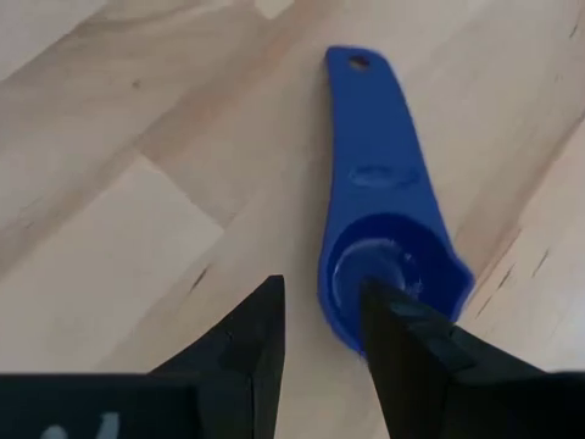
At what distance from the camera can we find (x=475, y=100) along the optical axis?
0.183 meters

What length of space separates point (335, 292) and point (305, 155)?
0.179 feet

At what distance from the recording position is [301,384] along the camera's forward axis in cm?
14.0

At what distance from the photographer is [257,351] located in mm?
63

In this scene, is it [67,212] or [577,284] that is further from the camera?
[577,284]

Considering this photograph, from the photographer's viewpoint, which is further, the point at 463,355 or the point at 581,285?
the point at 581,285

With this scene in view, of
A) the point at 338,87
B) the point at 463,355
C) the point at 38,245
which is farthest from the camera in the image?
the point at 338,87

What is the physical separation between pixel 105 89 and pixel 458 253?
0.152 metres

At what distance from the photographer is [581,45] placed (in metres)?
0.207

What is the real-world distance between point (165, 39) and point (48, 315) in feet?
0.349

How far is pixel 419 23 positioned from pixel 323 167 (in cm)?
8.7

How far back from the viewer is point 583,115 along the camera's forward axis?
0.651 feet

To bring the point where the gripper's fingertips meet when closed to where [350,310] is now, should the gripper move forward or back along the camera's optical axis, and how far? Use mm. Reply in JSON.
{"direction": "forward", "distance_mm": 29}

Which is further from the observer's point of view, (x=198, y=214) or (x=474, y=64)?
(x=474, y=64)

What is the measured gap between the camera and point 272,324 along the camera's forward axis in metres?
0.075

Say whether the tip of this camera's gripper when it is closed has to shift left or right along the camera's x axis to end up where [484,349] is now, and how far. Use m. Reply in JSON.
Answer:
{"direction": "right", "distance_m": 0.023}

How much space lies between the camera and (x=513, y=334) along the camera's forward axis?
16.6 centimetres

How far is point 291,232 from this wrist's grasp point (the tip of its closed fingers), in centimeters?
4.4

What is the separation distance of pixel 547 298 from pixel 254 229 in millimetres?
134

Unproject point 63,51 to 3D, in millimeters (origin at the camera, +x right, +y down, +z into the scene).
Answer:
(-82, -60, 139)

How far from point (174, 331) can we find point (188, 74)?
94 mm

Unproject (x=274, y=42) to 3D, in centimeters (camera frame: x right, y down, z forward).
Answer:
(-0.7, -7.2, 16.1)

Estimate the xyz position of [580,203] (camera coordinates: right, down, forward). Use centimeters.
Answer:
(13.8, -0.8, 18.8)

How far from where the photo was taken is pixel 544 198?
18.3 cm

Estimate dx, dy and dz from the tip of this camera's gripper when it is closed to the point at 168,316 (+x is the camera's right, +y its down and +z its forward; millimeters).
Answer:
(-52, 14, 24)

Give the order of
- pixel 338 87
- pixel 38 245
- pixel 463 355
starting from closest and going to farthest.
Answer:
pixel 463 355, pixel 38 245, pixel 338 87

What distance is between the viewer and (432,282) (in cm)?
14.1
